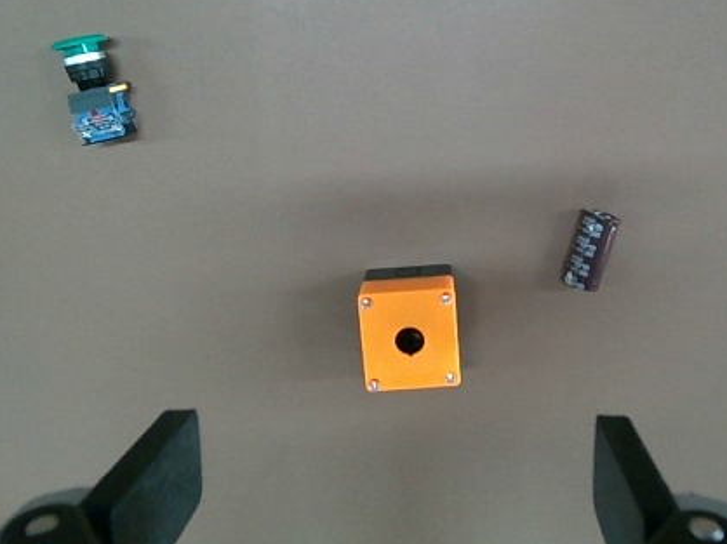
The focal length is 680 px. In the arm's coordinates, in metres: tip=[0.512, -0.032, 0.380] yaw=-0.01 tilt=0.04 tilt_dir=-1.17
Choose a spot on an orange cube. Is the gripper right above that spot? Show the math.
Orange cube: pixel (409, 332)
Spot straight below the gripper: (421, 187)
Gap right in the picture ≈ -0.011 m
Gap up in the picture ≈ -0.107 m
Picture right, in the arm's axes = (cos(yaw), sin(yaw)) = (cos(-0.01), sin(-0.01)) = (1.000, -0.010)
Picture up, in the arm's axes = (-sin(yaw), cos(yaw)) = (0.010, 1.000)
Move = gap right · picture right + gap up · picture up = -0.011 · (1.000, -0.010) + (-0.107) · (0.010, 1.000) = (-0.012, -0.107) m
Goal = tip + move = (0.512, -0.032) + (-0.012, -0.107) = (0.500, -0.139) m
Length of the move = √((-0.012)² + (-0.107)²) = 0.108 m
Lined up (within 0.02 m)? 0.108 ≥ 0.02, so no
